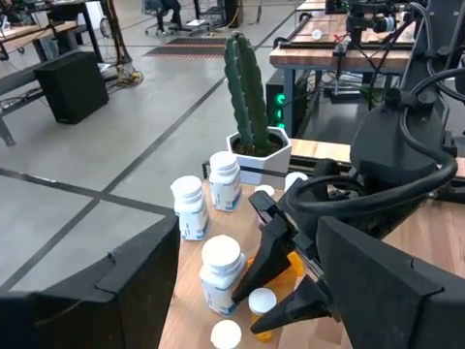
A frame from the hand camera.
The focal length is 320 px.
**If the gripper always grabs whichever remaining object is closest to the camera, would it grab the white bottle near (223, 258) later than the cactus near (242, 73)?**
No.

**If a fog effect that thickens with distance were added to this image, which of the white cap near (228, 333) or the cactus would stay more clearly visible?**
The white cap.

